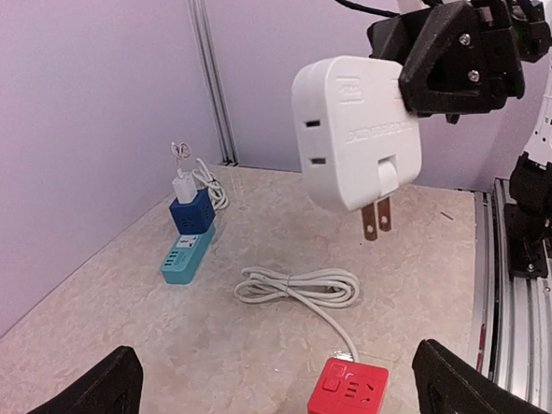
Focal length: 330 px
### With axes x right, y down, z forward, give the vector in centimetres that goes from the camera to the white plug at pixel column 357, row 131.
(2.9, -2.4, 11.0)

